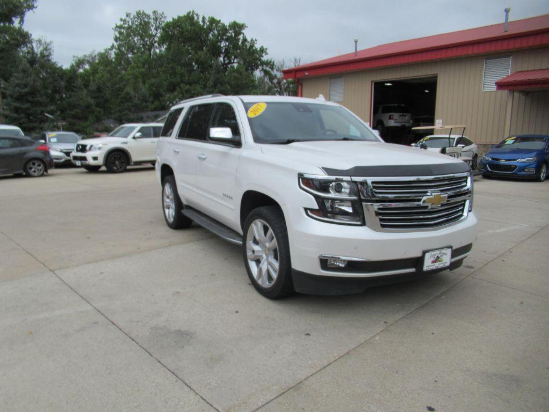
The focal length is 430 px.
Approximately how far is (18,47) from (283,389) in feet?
156

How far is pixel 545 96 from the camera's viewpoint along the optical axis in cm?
1758

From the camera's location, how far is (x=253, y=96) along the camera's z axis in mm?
5066

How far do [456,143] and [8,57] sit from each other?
39.3m

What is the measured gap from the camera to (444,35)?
24.2m

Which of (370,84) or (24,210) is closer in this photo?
(24,210)

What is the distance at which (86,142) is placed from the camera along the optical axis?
15656mm

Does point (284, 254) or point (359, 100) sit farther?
point (359, 100)

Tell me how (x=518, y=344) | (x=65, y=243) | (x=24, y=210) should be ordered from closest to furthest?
1. (x=518, y=344)
2. (x=65, y=243)
3. (x=24, y=210)

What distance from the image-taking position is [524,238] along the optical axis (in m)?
6.37

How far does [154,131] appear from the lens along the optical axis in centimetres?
1648

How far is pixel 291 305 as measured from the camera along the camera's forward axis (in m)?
3.88

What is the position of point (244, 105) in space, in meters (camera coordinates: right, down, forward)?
(-0.33, -1.12, 4.80)

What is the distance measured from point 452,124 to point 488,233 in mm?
14550

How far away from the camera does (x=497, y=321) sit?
3621 mm

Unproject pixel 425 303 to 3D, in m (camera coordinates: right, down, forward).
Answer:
(1.39, 0.90, 3.95)

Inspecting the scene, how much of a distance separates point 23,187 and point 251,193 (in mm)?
10156

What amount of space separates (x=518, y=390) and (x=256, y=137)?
3077 mm

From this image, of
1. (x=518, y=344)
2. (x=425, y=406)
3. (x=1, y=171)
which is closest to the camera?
(x=425, y=406)

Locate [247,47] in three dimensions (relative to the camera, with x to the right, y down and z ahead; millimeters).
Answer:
(-3331, -19586, 53125)

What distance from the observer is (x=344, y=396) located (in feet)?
8.55

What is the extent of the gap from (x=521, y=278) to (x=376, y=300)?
1.83m

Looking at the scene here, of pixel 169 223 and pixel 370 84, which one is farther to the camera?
pixel 370 84
